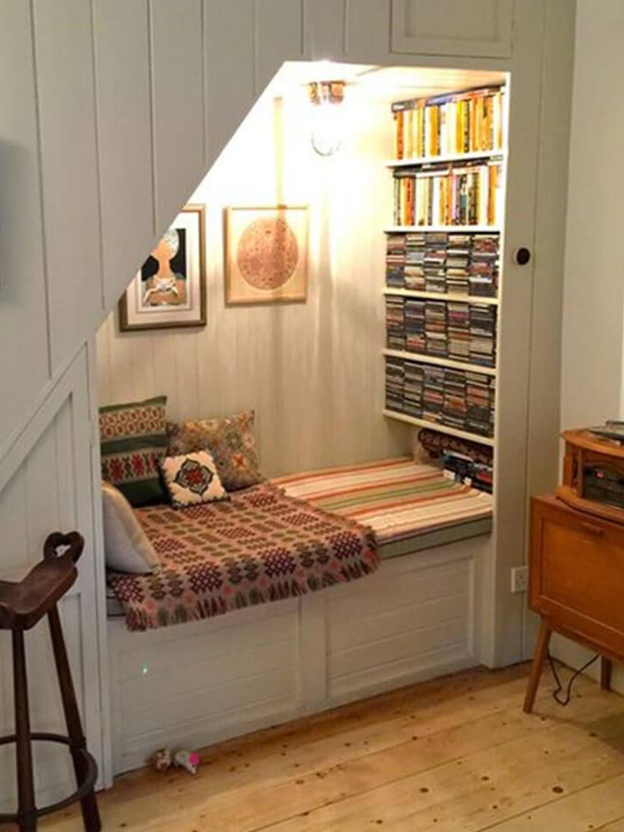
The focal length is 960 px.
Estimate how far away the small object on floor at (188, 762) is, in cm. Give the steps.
Edge pixels: (173, 762), (199, 762)
True size ≈ 8.2 cm
Size in pixels = 199 - 173 = 26 px
Depth = focal length · true size / size in pixels = 960 · 8.2 / 26 = 302.8 cm
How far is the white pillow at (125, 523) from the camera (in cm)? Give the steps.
Edge pixels: (111, 484), (116, 571)
True size ≈ 26.0 cm
Size in pixels = √((116 - 111)² + (571 - 484)²) = 87 px
Depth = focal length · true size / size in pixels = 960 · 26.0 / 87 = 286.9 cm
